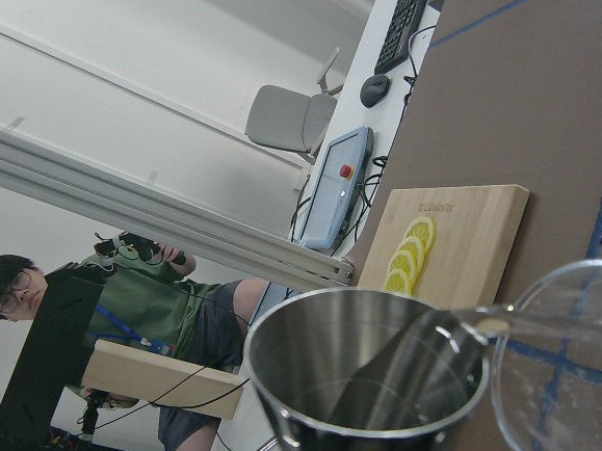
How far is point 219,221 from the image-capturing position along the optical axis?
0.645m

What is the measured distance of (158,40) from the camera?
2529mm

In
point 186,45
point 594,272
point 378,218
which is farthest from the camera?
point 186,45

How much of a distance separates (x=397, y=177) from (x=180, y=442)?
1.163 m

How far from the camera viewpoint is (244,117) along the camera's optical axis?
2674 mm

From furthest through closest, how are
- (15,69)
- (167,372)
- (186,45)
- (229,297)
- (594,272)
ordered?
(186,45)
(15,69)
(229,297)
(167,372)
(594,272)

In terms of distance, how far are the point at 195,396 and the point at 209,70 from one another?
6.133 feet

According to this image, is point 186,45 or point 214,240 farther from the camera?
point 186,45

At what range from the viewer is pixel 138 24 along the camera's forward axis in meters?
2.501

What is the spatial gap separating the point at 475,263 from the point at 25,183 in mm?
511

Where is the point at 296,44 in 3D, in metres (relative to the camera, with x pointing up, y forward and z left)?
(1.038, 2.763, 0.024)

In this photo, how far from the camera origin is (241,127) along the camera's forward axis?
8.737 feet

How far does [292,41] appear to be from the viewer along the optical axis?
9.042 feet

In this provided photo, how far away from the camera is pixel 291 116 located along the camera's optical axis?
86.84 inches

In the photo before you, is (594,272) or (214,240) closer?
(594,272)

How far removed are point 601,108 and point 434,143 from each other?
0.814 feet

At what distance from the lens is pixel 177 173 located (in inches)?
100.72

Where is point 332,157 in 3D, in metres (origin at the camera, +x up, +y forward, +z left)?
(0.174, 1.229, -0.079)

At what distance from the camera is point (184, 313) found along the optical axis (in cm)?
165.9

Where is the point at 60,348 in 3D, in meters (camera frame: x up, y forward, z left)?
(-0.295, 1.169, 0.574)

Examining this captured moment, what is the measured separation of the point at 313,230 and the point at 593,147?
80.4 cm

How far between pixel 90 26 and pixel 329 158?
1.821 metres

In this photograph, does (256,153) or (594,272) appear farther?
(256,153)
